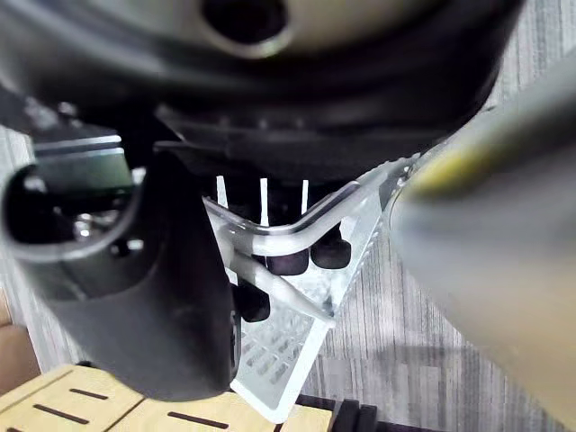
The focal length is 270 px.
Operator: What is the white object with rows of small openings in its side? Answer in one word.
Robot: Basket
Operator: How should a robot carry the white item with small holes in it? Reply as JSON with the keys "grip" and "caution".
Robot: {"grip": "close the fingers around its rim or handle", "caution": "keep it level and avoid squeezing hard enough to bend it"}
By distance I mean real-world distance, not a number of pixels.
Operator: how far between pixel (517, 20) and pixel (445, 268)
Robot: 8.6 cm.
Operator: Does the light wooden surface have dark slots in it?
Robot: Yes, several dark slots.
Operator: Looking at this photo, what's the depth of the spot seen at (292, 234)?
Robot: 8.7 cm.
